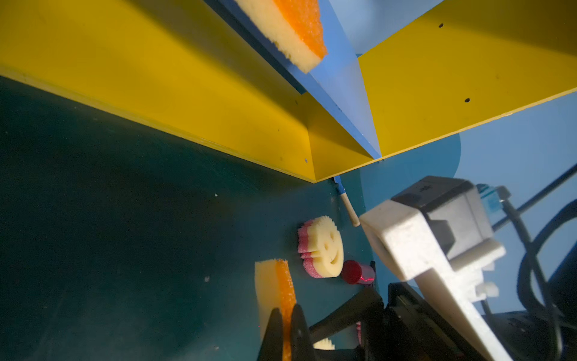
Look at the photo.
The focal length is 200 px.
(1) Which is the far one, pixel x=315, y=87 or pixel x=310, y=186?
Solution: Pixel x=310, y=186
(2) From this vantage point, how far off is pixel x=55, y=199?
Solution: ~5.3 in
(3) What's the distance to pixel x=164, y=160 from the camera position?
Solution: ~7.7 in
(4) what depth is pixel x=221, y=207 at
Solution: ~9.3 in
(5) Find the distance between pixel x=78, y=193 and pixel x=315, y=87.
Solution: ~7.7 in
